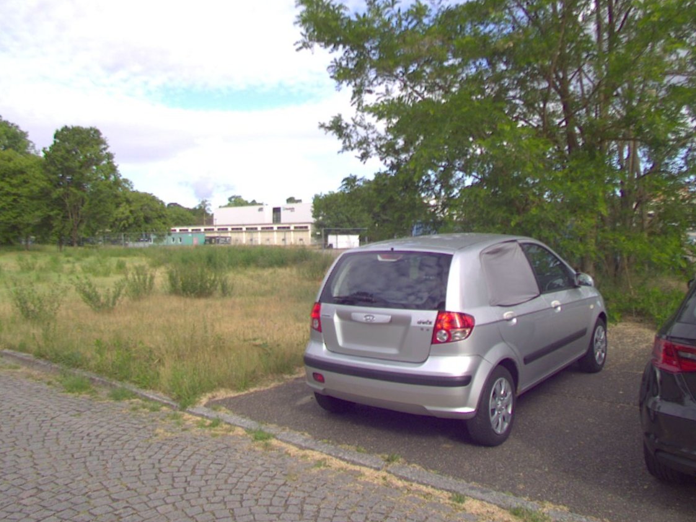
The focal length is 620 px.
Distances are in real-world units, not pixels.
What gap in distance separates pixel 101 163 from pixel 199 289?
45646 mm

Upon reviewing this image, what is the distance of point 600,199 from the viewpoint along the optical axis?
25.5 ft

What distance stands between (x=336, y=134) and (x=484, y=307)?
7.86 meters

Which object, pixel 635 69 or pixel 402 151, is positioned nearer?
pixel 635 69

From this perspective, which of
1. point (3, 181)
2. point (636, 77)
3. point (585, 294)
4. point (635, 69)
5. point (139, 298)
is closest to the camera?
point (585, 294)

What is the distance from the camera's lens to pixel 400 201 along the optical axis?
32.4 feet

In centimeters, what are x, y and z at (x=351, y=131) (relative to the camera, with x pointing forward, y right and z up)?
(1157, 8, 239)

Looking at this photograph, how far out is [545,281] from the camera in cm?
538

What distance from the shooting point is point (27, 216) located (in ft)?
196

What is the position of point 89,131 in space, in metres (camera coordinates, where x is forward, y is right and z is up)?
(55.55, -23.60, 11.45)

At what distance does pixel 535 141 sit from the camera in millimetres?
8385

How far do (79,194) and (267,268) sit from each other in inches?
1413

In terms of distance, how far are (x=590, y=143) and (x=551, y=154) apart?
3.48m

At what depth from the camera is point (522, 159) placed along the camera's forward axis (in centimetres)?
839

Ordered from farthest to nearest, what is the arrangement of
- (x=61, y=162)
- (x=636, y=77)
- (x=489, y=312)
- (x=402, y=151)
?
(x=61, y=162)
(x=402, y=151)
(x=636, y=77)
(x=489, y=312)

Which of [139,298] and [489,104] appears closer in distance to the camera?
[489,104]

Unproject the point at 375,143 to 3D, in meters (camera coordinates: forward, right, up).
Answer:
(11.92, 0.53, 2.22)

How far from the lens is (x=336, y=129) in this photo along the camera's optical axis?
37.7ft

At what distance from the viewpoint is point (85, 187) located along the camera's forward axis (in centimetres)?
5642

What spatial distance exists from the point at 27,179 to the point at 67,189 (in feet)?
29.9

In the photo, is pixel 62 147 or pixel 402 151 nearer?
pixel 402 151

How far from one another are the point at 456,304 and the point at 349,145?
8.00 m

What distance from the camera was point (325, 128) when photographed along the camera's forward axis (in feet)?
37.0
